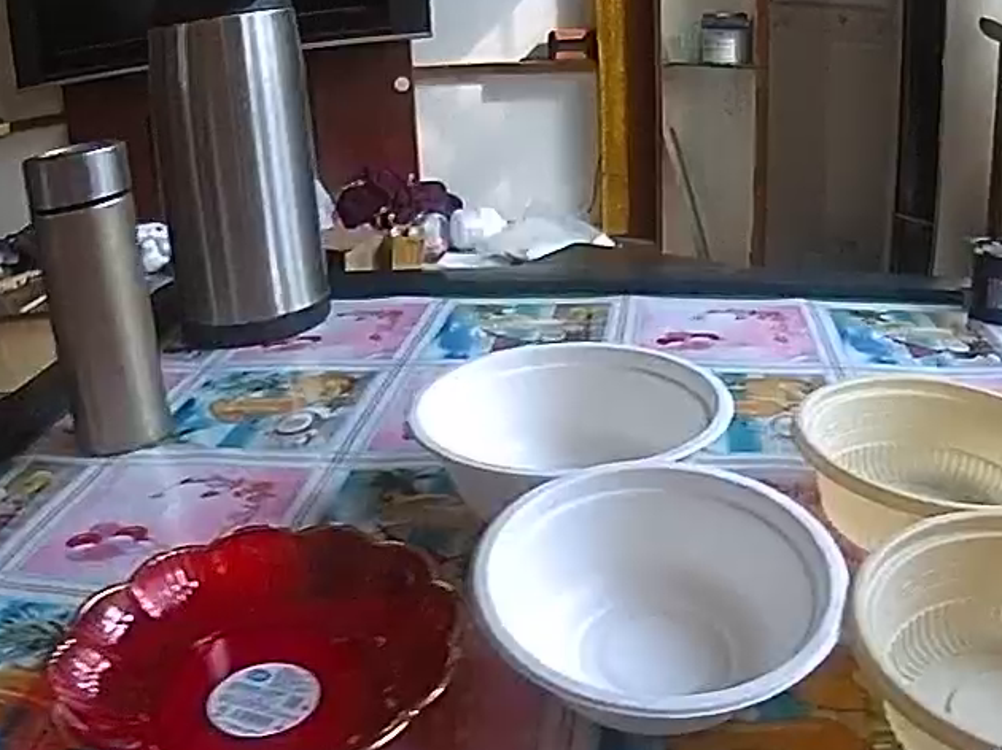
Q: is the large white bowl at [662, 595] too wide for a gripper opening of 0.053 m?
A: Yes.
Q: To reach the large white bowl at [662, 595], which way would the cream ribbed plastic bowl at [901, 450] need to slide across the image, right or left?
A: left
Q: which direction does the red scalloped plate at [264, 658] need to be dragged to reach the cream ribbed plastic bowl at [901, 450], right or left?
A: right
